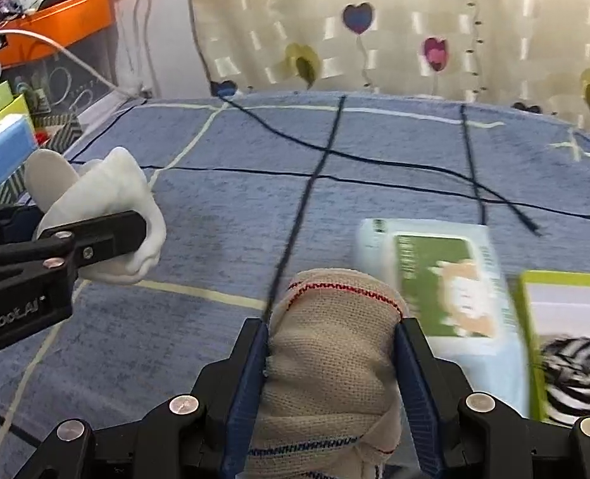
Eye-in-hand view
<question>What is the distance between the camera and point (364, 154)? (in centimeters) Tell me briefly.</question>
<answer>From the lens, point (364, 154) is about 42.0 centimeters away.</answer>
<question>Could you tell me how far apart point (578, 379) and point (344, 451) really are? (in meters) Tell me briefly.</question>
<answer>Between point (578, 379) and point (344, 451), the distance is 0.166 meters.</answer>
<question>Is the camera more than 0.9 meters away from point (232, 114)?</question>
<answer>no</answer>
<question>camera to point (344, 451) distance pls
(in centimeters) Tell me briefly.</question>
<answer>The depth of point (344, 451) is 9.8 centimeters.</answer>
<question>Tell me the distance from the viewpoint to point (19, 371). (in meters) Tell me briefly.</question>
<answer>From the lens, point (19, 371) is about 0.237 meters away.</answer>
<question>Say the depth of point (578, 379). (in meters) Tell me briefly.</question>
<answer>The z-distance from the camera to point (578, 379) is 0.170 meters.</answer>
